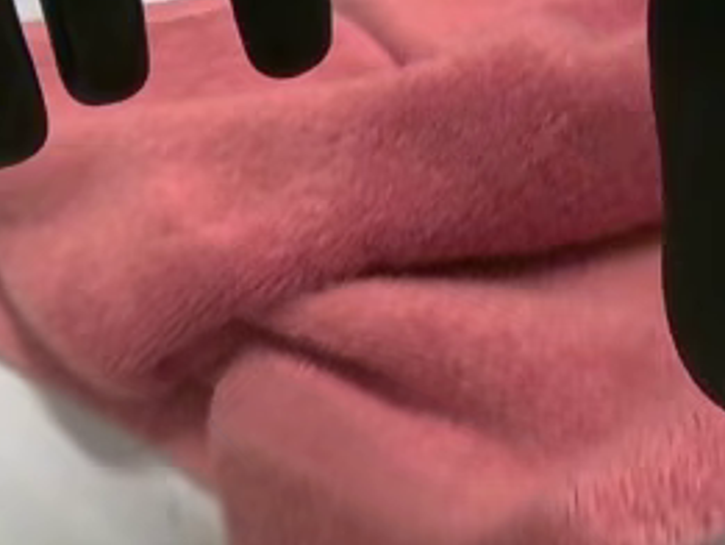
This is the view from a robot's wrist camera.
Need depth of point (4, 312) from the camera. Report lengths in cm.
Approx. 35.2 cm

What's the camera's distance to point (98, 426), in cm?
Approx. 30.0 cm

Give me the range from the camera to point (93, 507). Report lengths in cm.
Approx. 27.5 cm

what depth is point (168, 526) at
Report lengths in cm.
Approx. 26.3 cm

